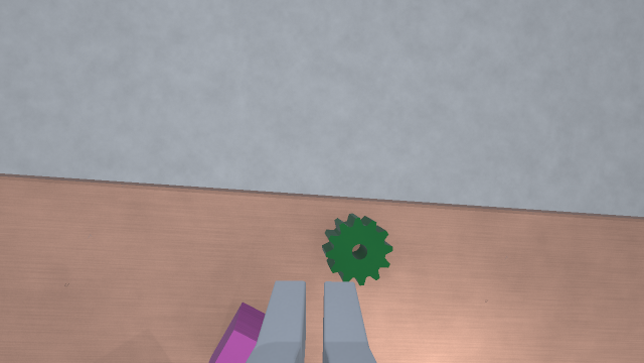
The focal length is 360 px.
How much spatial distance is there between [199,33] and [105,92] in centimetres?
30.0

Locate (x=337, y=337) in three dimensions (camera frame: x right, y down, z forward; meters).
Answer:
(0.004, 0.039, 0.092)

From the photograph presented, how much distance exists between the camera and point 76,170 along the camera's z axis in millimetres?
982

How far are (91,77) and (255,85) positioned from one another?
435 mm

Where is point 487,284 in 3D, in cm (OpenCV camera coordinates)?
(12.0, 7.5, 26.2)

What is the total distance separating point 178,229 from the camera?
23.8 cm

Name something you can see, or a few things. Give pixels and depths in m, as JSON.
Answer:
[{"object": "gear", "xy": [363, 255], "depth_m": 0.233}, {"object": "block", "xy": [239, 336], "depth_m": 0.203}]

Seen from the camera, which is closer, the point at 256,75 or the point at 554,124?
the point at 256,75

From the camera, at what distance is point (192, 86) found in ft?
3.297

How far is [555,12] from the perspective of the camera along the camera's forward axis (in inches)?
43.63

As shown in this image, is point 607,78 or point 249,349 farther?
point 607,78

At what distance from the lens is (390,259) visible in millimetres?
254

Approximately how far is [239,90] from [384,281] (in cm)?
87.5

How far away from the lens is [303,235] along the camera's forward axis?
24.7cm

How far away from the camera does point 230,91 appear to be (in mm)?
1016

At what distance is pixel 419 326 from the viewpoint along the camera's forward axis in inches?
10.16

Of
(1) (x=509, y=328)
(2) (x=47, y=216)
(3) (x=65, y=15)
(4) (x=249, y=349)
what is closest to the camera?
(4) (x=249, y=349)

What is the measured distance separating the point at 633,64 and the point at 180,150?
1.407 metres
